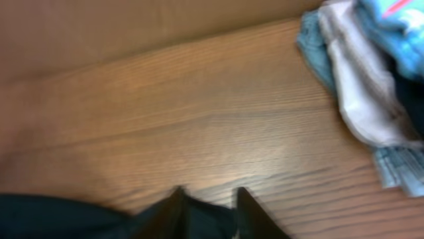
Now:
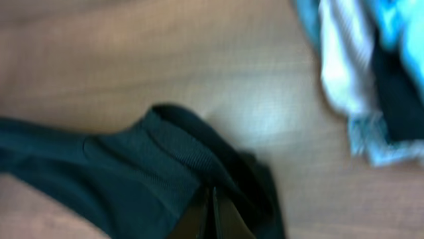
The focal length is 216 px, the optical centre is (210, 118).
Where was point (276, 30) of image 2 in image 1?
[287, 74]
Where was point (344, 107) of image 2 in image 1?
[370, 138]
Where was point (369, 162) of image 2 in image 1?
[405, 193]
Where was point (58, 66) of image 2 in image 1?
[71, 114]
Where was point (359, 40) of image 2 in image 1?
[376, 75]
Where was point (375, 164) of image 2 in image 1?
[415, 195]
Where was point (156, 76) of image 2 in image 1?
[172, 120]
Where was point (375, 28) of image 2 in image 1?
[392, 62]
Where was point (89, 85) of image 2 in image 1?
[102, 131]
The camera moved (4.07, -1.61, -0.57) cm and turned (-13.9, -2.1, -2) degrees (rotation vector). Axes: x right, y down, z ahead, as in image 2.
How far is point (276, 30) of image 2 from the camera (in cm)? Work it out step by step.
Same point in image 1: (287, 74)
Lens distortion: small
Without the rotation = (287, 74) rotated by (13.9, 2.1, 2) degrees = (306, 17)
Disparity in x = 306 - 276 = 30 px
Pixels from centre = 306 - 210 = 96 px
Depth = (focal length * move right - pixels from centre * move ahead) / disparity = (216 * 4.07 - 96 * (-0.57)) / 30 = (879.12 - (-54.72)) / 30 = 933.84 / 30 = 31.1 cm
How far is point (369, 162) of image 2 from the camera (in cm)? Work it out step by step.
Same point in image 1: (405, 193)
Lens distortion: small
Without the rotation = (405, 193) rotated by (13.9, 2.1, 2) degrees = (406, 146)
Disparity in x = 406 - 369 = 37 px
Pixels from centre = 406 - 210 = 196 px
Depth = (focal length * move right - pixels from centre * move ahead) / disparity = (216 * 4.07 - 196 * (-0.57)) / 37 = (879.12 - (-111.72)) / 37 = 990.84 / 37 = 26.8 cm
